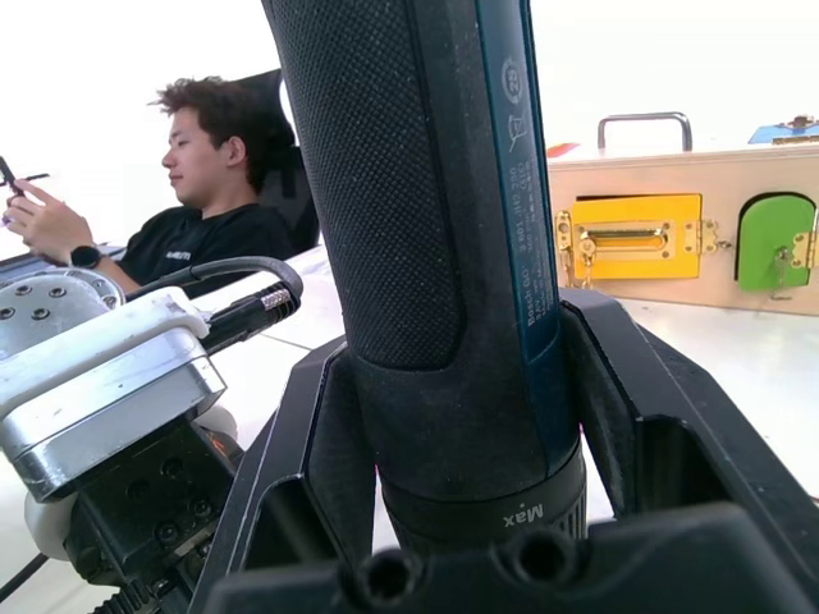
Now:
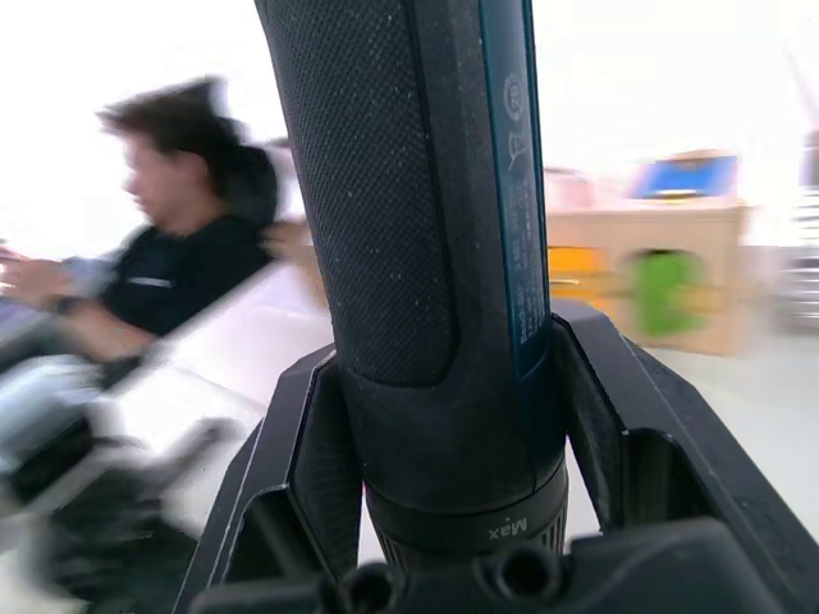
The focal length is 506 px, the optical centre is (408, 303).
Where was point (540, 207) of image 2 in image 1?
on the gripper
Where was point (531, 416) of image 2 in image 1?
on the gripper
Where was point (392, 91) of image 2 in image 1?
on the gripper
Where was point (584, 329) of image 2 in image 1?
on the gripper
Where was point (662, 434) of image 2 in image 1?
on the gripper
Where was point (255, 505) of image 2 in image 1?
on the gripper
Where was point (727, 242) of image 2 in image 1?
out of view
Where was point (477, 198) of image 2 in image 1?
on the gripper
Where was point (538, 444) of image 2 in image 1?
on the gripper
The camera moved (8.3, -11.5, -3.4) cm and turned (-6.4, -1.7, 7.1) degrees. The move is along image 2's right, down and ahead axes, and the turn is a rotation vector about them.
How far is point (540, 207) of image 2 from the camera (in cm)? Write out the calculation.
Match in image 1: it moves with the camera, so can't triangulate
Estimated depth ≈ 7.1 cm
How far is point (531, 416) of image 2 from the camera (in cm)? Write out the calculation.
Match in image 1: it moves with the camera, so can't triangulate
Estimated depth ≈ 7.3 cm
